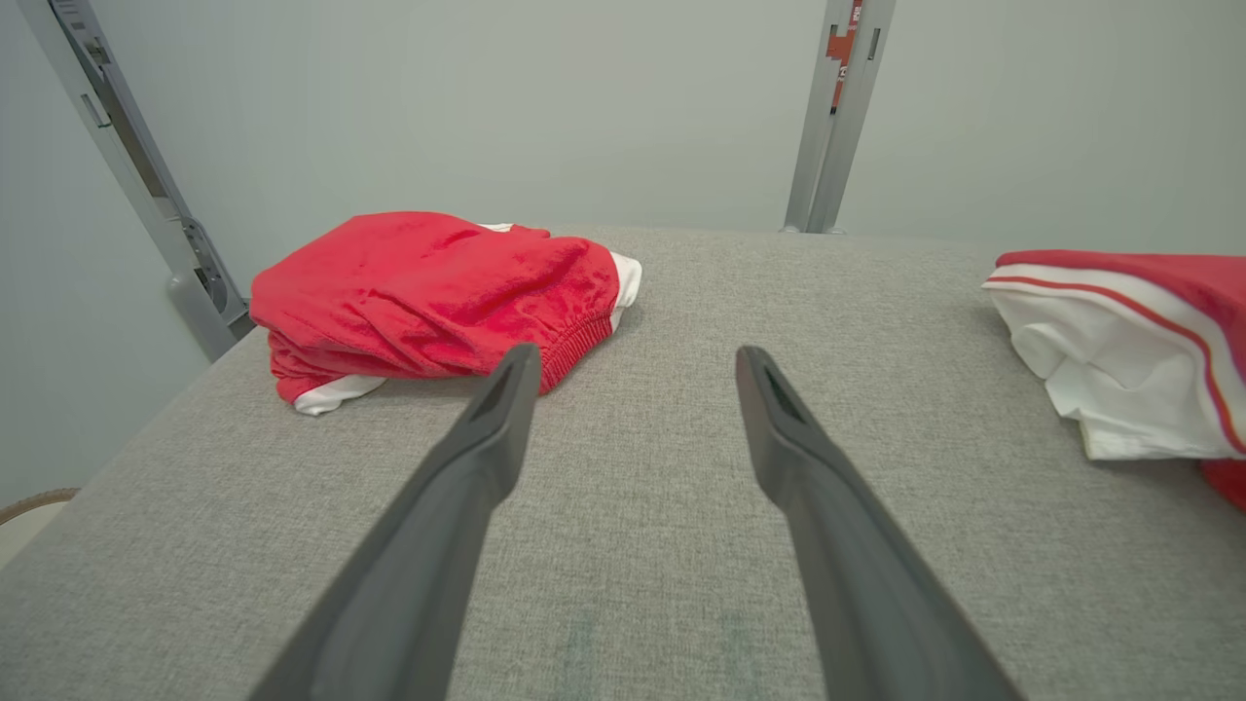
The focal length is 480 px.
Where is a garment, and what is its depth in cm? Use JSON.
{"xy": [417, 290], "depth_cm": 23.1}
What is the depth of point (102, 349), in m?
0.503
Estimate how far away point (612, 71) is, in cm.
60.4
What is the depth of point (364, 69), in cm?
61.9
